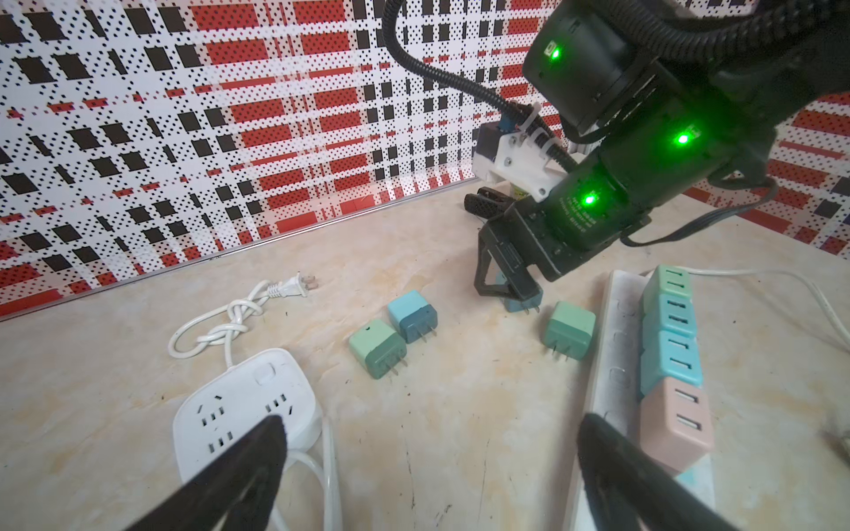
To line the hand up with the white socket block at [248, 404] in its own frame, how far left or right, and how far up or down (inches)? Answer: 5.9 to the left, then 4.8 down
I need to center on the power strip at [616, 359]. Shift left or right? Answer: right
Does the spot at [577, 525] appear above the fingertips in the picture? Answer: no
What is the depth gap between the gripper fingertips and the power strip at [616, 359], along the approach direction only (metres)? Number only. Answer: 0.138
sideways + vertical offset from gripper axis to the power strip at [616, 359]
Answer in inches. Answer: 6.6 to the right, then 4.0 down
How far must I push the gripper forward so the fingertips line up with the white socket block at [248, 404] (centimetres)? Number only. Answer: 11.4
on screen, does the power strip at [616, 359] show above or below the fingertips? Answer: above
